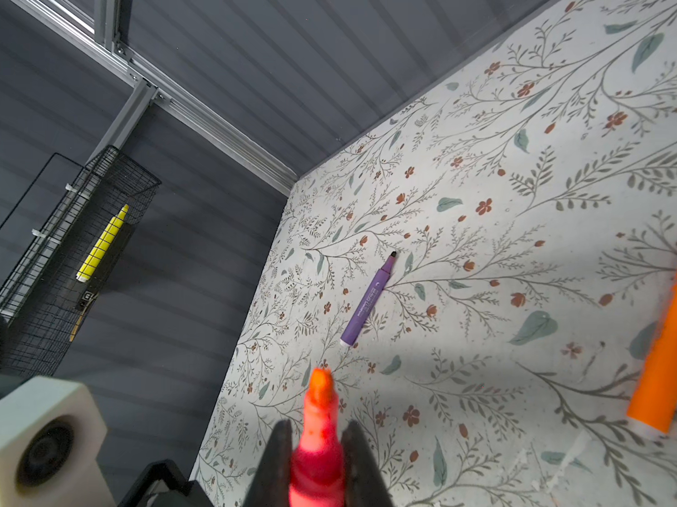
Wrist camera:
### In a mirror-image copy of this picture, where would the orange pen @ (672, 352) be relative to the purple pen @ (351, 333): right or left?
Left.

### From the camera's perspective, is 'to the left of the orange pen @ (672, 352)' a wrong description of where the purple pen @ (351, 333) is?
No.

